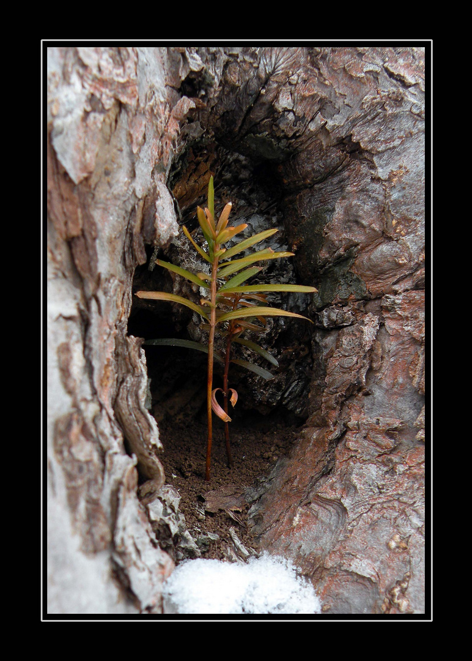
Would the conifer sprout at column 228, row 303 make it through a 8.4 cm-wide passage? yes
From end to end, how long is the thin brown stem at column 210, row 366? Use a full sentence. In the real world, the longest dimension of the thin brown stem at column 210, row 366 is about 6.4 cm.
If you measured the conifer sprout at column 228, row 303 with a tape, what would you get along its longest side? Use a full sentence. The length of the conifer sprout at column 228, row 303 is about 8.2 cm.
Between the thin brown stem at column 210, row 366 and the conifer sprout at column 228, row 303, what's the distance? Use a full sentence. The vector from the thin brown stem at column 210, row 366 to the conifer sprout at column 228, row 303 has a length of 1.9 cm.
